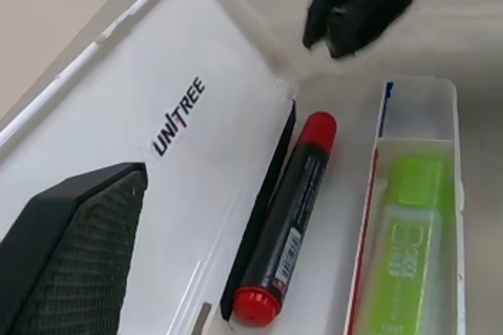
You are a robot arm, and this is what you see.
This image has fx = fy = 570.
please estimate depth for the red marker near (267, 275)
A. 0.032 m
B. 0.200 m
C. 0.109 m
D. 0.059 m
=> B
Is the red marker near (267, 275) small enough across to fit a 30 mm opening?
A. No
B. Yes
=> B
